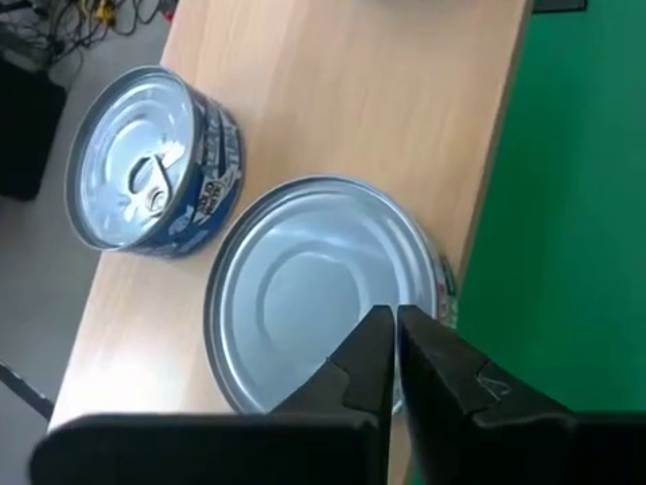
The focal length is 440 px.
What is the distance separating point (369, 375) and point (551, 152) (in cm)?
26.2

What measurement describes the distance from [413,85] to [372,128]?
0.92 inches

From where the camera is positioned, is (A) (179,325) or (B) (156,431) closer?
(B) (156,431)

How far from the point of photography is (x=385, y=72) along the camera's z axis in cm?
17.8

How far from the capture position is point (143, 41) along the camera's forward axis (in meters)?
2.013

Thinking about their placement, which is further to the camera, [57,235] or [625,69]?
[57,235]

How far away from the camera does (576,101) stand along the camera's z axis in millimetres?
270

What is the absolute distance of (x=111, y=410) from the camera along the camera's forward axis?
9.03 inches

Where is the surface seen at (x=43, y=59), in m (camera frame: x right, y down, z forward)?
(-1.431, -0.938, 2.343)

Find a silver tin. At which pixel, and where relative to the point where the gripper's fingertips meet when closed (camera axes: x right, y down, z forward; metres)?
[311, 291], offset (-0.021, -0.006, 0.018)

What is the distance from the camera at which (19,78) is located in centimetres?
206.6

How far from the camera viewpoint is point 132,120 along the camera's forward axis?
0.687 feet

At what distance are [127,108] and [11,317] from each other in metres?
2.356

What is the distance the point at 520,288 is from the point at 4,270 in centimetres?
255.2

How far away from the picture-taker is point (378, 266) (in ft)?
0.389

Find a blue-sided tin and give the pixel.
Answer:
[158,160]

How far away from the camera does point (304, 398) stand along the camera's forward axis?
2.42 inches

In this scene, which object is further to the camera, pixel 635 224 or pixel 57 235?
pixel 57 235

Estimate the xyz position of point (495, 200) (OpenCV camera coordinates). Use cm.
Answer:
(11.7, -2.9, 28.6)
